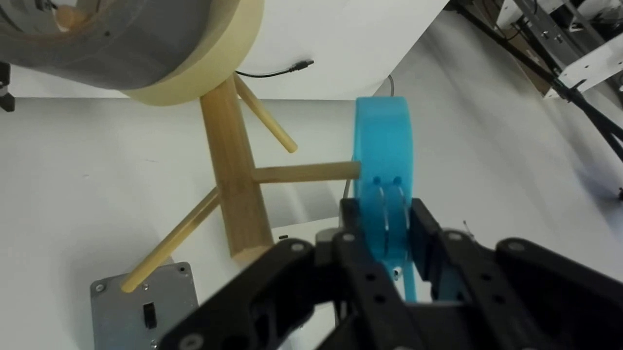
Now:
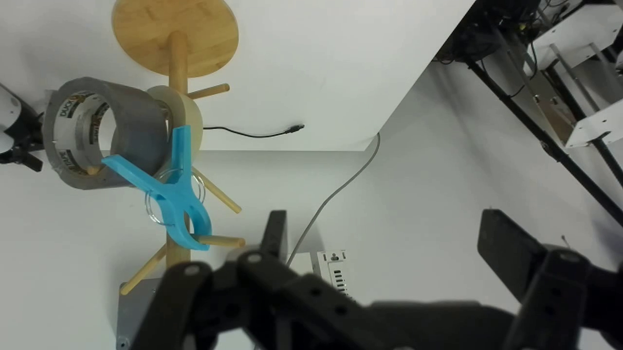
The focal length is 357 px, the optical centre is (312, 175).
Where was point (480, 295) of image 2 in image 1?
hidden
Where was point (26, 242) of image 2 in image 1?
out of view
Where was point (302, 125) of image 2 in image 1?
[310, 61]
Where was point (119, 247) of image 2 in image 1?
[77, 235]
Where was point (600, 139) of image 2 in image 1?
[576, 88]
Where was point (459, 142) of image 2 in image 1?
[450, 95]
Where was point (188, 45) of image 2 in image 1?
out of view
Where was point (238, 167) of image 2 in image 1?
hidden
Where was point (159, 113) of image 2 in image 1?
out of view
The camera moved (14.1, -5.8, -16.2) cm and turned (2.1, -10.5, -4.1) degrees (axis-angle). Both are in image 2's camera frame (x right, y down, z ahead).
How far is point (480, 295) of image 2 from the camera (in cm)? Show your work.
Same point in image 1: hidden, so can't triangulate
Depth by eye ~ 86.7 cm
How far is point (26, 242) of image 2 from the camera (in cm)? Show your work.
Same point in image 1: out of view, so can't triangulate
Depth by eye ~ 62.5 cm
